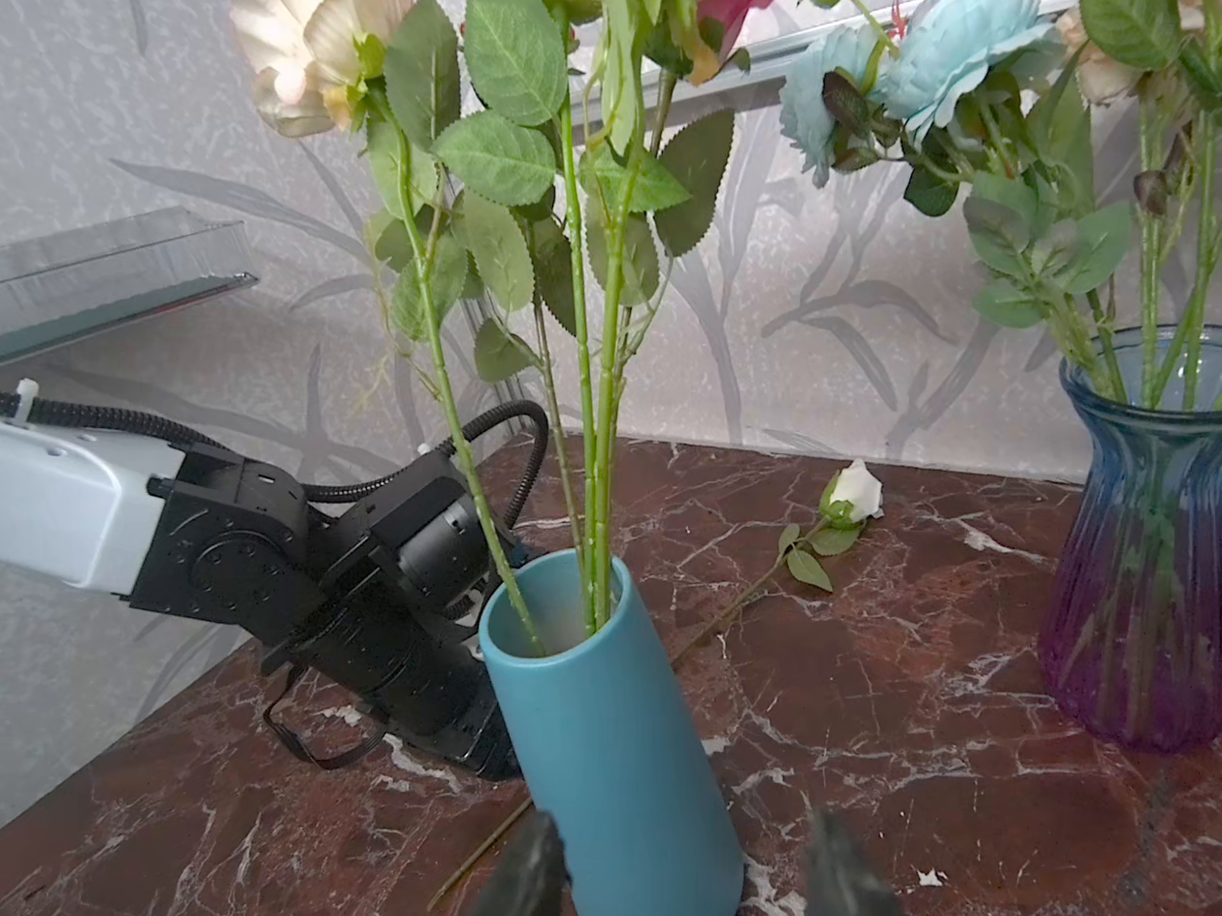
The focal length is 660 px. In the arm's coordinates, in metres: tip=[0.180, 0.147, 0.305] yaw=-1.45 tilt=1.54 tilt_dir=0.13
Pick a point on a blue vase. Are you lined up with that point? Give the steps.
Blue vase: at (598, 718)
Going straight down, the gripper lands: below the picture
Error right in the picture ≈ -0.058 m
Error up in the picture ≈ 0.136 m
Picture right, in the arm's axes = (cos(yaw), sin(yaw)) = (cos(-1.45), sin(-1.45)) = (0.121, -0.993)
Picture up, in the arm's axes = (-sin(yaw), cos(yaw)) = (0.993, 0.121)
Move = error right · picture right + error up · picture up = -0.058 · (0.121, -0.993) + 0.136 · (0.993, 0.121) = (0.128, 0.074) m
Target = tip + move = (0.180, 0.147) + (0.128, 0.074) = (0.308, 0.221) m
Length of the move = √(0.128² + 0.074²) = 0.148 m
Lined up (within 0.02 m)? 0.148 ≥ 0.02, so no
